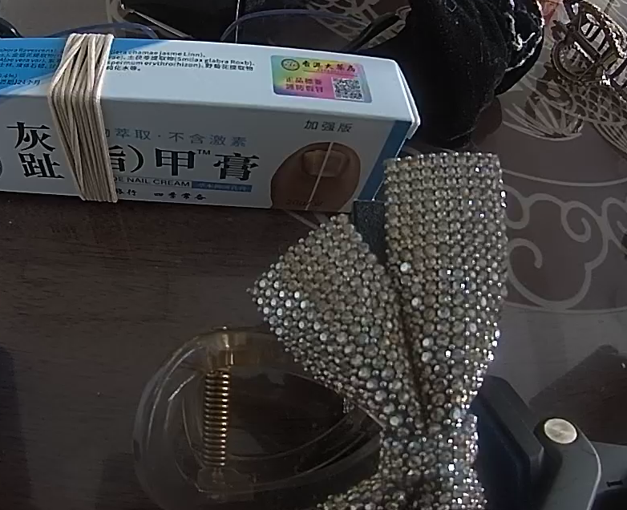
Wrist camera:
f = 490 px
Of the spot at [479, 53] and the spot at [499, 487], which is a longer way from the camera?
The spot at [479, 53].

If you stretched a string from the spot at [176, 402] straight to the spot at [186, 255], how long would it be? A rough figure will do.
Approximately 4 centimetres.

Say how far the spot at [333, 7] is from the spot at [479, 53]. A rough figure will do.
Approximately 9 centimetres.

